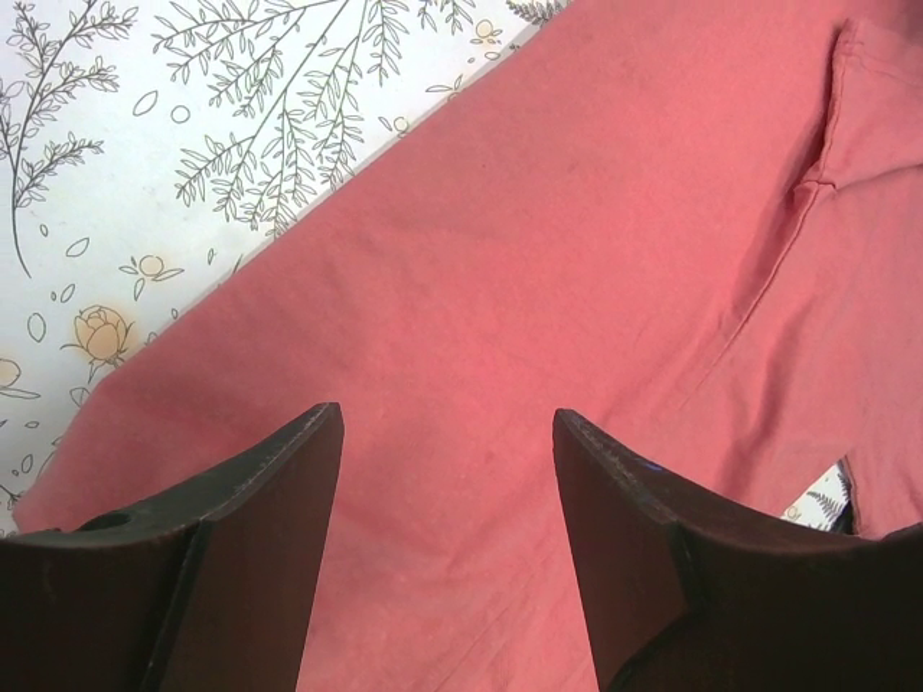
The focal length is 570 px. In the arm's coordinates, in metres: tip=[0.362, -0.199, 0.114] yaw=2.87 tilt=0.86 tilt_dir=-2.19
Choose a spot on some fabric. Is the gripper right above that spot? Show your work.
Fabric: at (652, 234)
Where the gripper would land: (367, 377)
Error right in the image ≈ 0.140 m
Error up in the image ≈ 0.064 m
Image right, in the arm's axes = (cos(yaw), sin(yaw)) = (cos(2.87), sin(2.87)) = (-0.963, 0.268)
Image up, in the arm's axes = (-sin(yaw), cos(yaw)) = (-0.268, -0.963)
Move = error right * image right + error up * image up = 0.140 * (-0.963, 0.268) + 0.064 * (-0.268, -0.963) = (-0.152, -0.024) m
Goal = tip + move = (0.362, -0.199) + (-0.152, -0.024) = (0.210, -0.223) m
Length of the move = sqrt((-0.152)^2 + (-0.024)^2) = 0.154 m
Lined up (within 0.02 m)? 0.154 >= 0.02, so no
